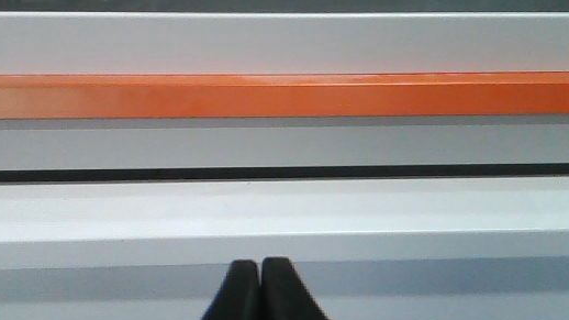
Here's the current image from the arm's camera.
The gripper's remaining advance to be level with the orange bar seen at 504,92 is 8.5 inches.
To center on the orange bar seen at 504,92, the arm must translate right.
